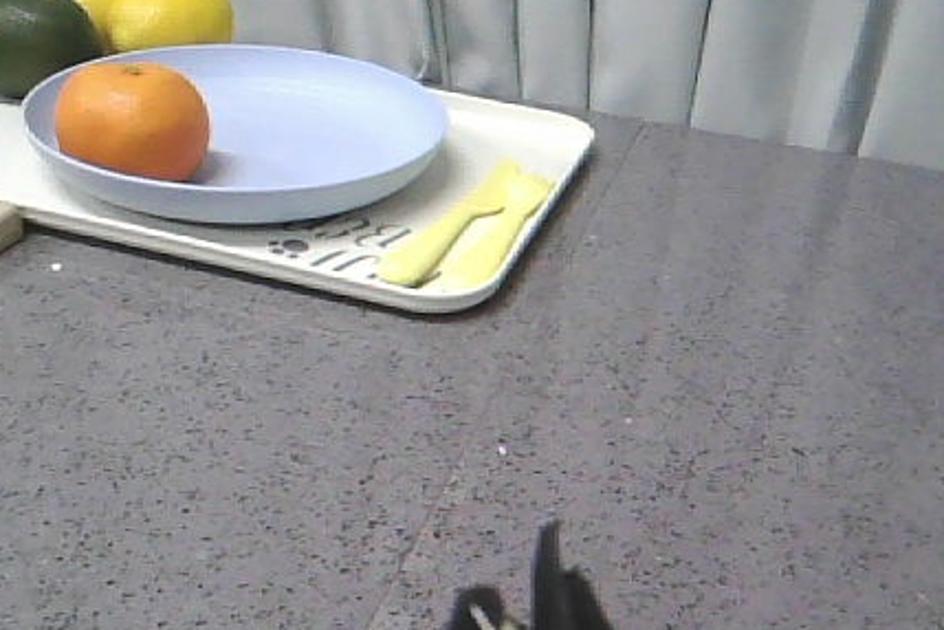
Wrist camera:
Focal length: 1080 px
Input: Before the grasp: does the orange at (128,117) fit within a 0.04 meters grip aperture? Write 1 for yes and 0 for no.
Output: 0
Input: Can you tell me whether the orange at (128,117) or the plate is closer to the camera?
Output: Between the orange at (128,117) and the plate, the one that comes first in depth is the orange.
